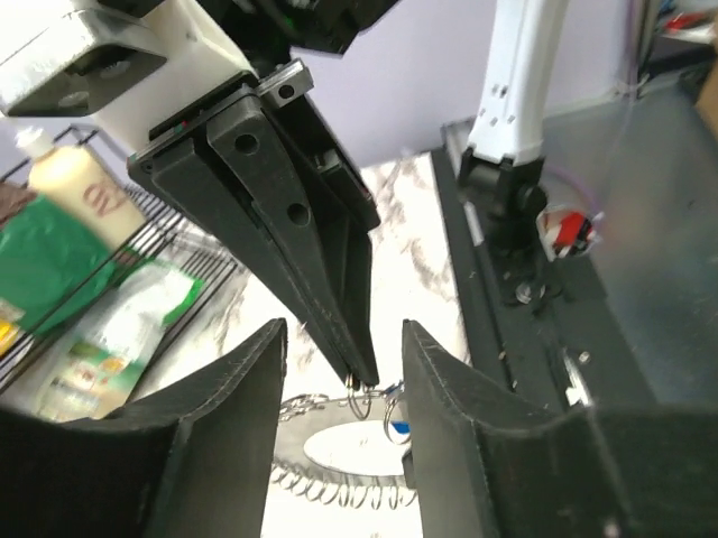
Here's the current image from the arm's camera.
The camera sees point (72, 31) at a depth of 0.114 m.
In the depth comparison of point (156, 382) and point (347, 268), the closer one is point (347, 268).
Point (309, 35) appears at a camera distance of 0.238 m.
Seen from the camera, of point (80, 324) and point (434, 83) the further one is point (434, 83).
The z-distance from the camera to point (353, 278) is 0.208 m.
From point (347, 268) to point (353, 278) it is 0.006 m.
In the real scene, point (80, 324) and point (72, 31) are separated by 0.519 m, point to point.
